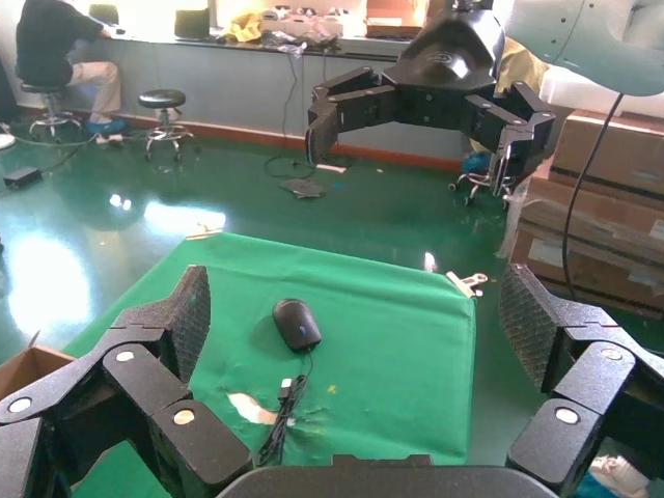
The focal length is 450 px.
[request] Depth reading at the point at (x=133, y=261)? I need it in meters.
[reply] 2.21 m
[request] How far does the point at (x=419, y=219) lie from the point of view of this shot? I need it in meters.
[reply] 2.69 m
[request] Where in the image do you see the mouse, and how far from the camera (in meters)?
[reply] (x=298, y=323), 0.70 m
